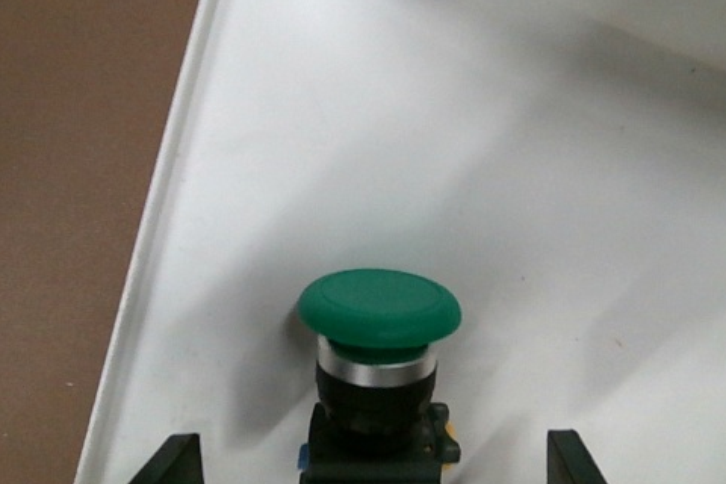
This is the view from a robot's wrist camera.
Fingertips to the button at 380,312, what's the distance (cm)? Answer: 4.7 centimetres
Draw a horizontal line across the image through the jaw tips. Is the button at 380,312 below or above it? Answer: above
